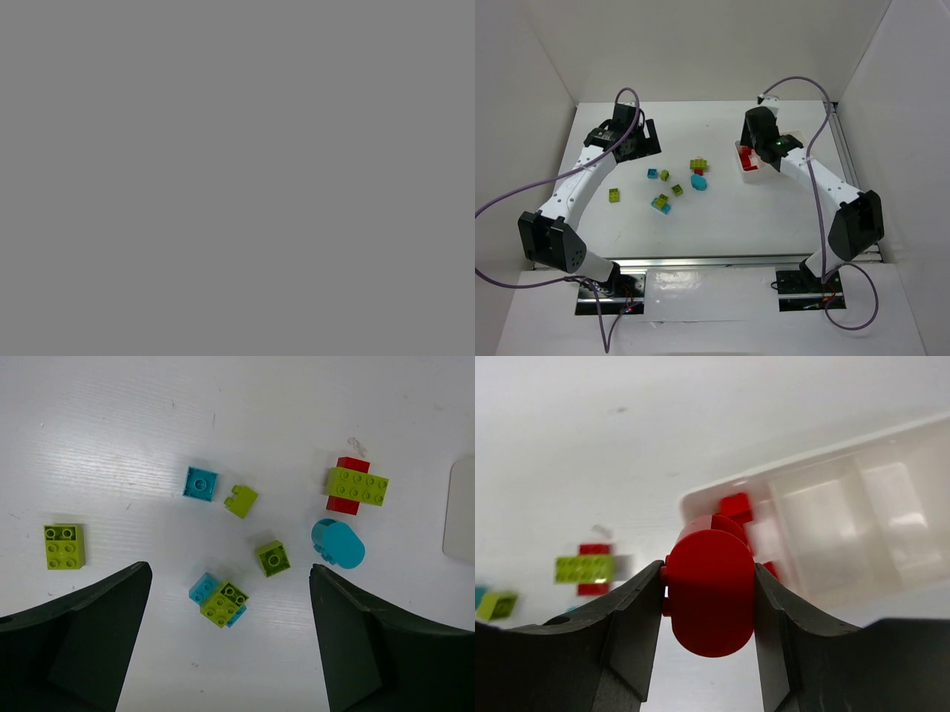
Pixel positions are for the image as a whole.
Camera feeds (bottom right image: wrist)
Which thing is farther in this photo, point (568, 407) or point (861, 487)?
point (568, 407)

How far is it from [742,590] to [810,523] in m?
0.234

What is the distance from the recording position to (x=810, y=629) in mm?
66

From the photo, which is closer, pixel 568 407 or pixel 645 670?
pixel 645 670

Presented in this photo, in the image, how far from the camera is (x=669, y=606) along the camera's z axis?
0.451 ft

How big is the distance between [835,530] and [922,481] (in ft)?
0.381

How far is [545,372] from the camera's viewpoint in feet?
1.377

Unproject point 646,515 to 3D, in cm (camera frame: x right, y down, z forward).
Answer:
(-9.2, -2.0, 37.1)

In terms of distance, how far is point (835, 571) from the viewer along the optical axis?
13.07 inches

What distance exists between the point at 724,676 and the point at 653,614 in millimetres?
254

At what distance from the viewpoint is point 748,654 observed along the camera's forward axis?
33.3 cm

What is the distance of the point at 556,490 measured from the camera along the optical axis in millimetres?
391

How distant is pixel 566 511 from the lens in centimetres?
38.5

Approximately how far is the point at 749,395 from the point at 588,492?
248 mm

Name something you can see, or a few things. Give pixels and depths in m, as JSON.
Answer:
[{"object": "red rounded lego", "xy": [711, 589], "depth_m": 0.132}]

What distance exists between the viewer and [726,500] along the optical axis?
1.001 feet

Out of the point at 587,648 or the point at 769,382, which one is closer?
the point at 587,648

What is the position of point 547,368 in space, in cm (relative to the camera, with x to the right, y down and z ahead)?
(-25.1, -23.9, 42.1)
